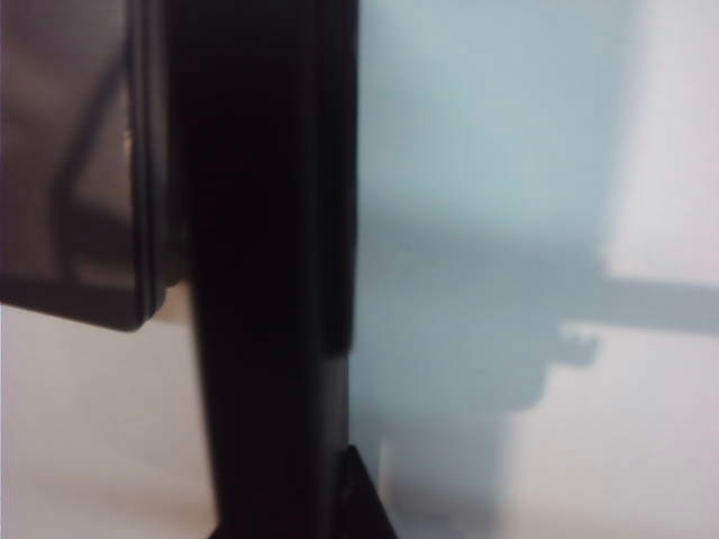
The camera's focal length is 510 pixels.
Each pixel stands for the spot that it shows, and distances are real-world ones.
The distance of the spot at pixel <448, 323> from the spot at pixel <506, 503> is about 66 millimetres.
The camera depth at the spot at pixel <448, 323> is 138 millimetres.
Seen from the camera, of the spot at pixel <625, 510> and the spot at pixel <379, 240> the further one is the spot at pixel <625, 510>.
The camera sees the spot at pixel <583, 264> at a depth of 126 millimetres.
The spot at pixel <388, 90> has a depth from the camera of 116 millimetres.
The depth of the spot at pixel <106, 294> is 121 millimetres.
The distance from the camera to the spot at pixel <506, 503> comes out to 160 millimetres.
